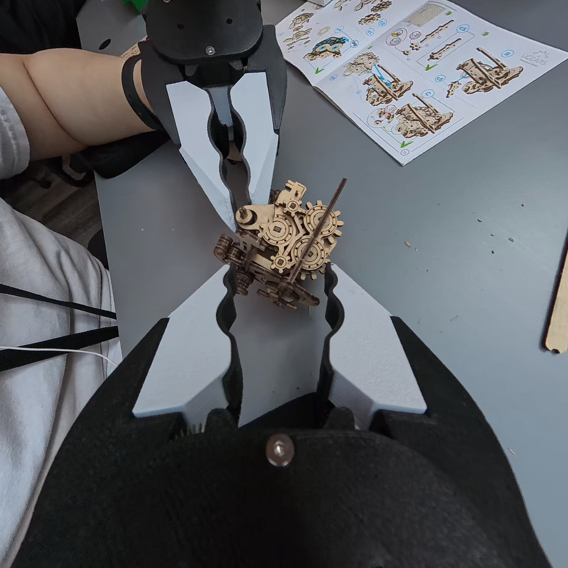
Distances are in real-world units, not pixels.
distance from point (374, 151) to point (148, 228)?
Around 252 millimeters
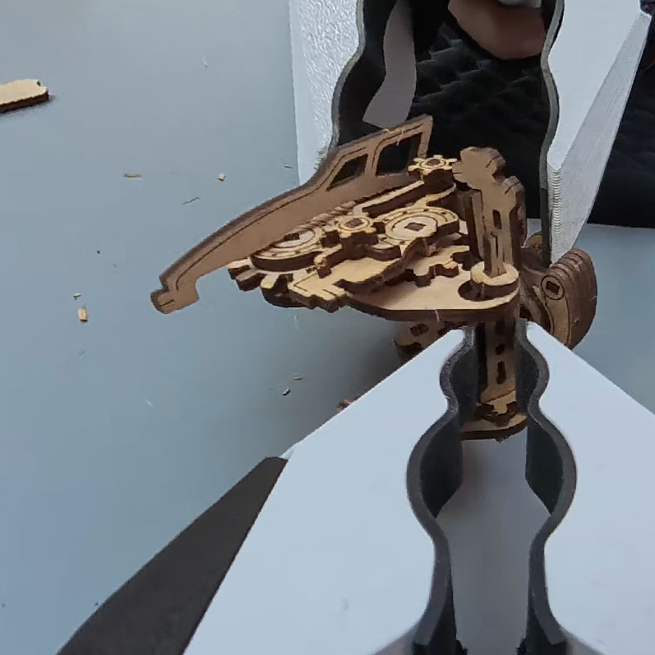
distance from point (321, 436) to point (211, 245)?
Around 59 millimeters
